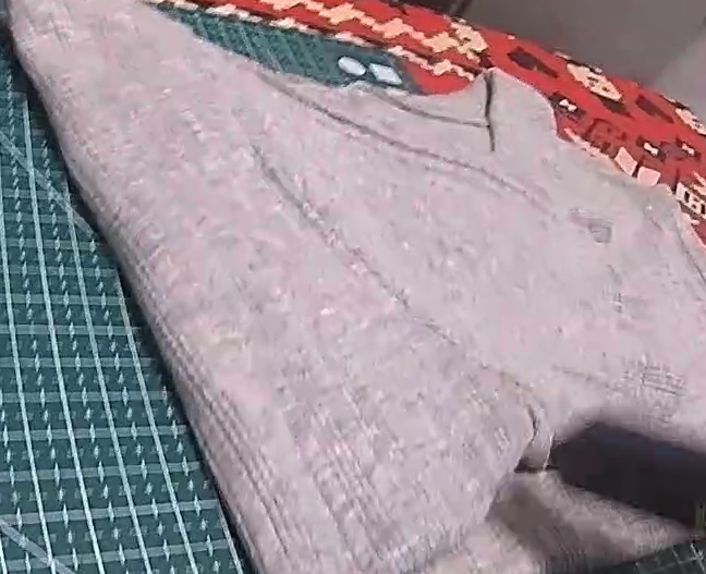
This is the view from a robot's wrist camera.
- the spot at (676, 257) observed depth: 37.7cm
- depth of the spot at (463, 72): 45.3cm
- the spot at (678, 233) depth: 39.3cm
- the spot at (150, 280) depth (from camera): 20.8cm
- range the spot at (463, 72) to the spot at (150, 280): 29.6cm
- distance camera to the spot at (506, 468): 20.9cm
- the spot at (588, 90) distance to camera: 53.9cm
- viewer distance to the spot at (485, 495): 20.0cm
